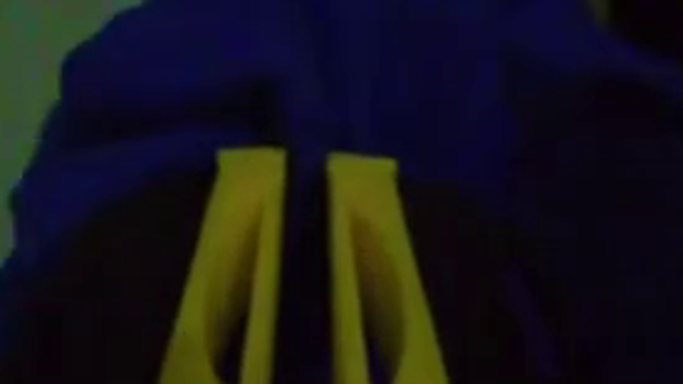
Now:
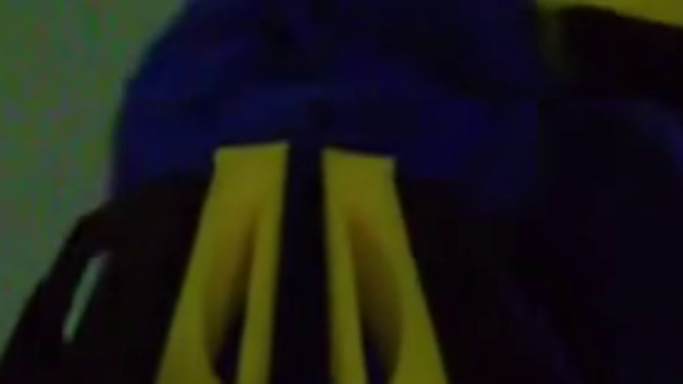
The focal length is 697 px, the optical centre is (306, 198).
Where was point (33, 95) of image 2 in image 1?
out of view
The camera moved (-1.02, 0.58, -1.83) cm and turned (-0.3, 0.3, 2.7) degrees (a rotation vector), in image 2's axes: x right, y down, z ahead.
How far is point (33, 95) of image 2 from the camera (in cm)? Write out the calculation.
In image 1: out of view, so can't triangulate
Estimated depth: about 26.9 cm
